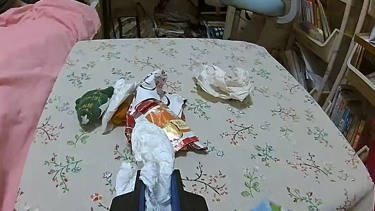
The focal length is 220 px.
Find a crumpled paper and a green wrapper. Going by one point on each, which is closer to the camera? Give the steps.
Crumpled paper: at (224, 83), depth ≈ 33.5 cm
Green wrapper: at (90, 103), depth ≈ 28.0 cm
Depths: 28.0 < 33.5
Answer: green wrapper
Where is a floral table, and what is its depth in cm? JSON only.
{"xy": [263, 118], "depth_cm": 31.9}
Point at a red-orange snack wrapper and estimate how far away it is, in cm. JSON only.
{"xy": [164, 118], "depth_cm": 27.6}
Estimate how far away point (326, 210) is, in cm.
19.0
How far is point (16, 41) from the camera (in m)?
0.405
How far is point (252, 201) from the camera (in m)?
0.210
